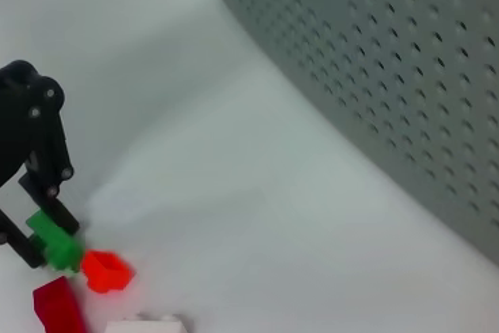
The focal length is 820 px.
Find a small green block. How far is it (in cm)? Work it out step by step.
Position in the image: (65, 253)
Edge pixels: (27, 222), (79, 267)
Size in pixels = sqrt((79 - 27)**2 + (267 - 222)**2) = 69 px
True size ~ 3.2 cm
Distance = focal length * true size / size in pixels = 820 * 3.2 / 69 = 38.0 cm
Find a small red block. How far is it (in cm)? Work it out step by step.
Position in the image: (107, 271)
Edge pixels: (82, 271), (132, 271)
Size in pixels = 132 - 82 = 50 px
True size ~ 2.1 cm
Distance = focal length * true size / size in pixels = 820 * 2.1 / 50 = 34.4 cm
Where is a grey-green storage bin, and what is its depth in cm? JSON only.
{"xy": [441, 30], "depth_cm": 23.0}
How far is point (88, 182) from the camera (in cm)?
39.4
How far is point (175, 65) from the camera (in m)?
0.432
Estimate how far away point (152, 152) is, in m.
0.394
